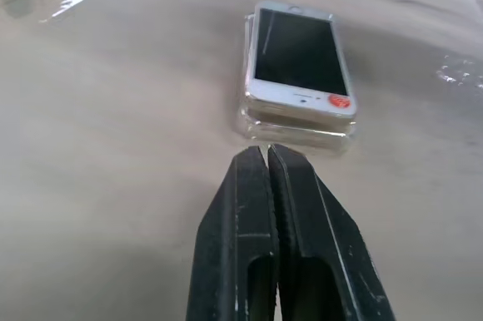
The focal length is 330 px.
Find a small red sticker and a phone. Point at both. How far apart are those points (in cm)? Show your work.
Small red sticker: pixel (343, 102), depth ≈ 15.4 cm
Phone: pixel (302, 91), depth ≈ 15.6 cm
Gap in the image plane ≈ 2.0 cm
Depth gap = 15.6 - 15.4 = 0.2 cm
Distance = √(gap in the image plane² + depth gap²) = √(2.0² + 0.2²) = 2.0 cm
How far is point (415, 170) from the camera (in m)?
0.154
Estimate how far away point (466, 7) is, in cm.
34.7
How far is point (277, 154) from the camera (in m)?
0.082
